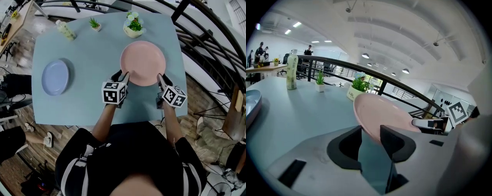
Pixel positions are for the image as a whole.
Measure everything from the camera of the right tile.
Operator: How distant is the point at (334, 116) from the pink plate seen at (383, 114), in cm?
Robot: About 17.9 cm
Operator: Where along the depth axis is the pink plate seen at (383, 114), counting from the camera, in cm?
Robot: About 17.8 cm
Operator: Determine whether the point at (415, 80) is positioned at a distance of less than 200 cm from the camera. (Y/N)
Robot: N
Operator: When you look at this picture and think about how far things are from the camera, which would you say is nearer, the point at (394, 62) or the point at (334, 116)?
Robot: The point at (334, 116)
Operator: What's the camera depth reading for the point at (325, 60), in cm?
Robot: About 71.5 cm
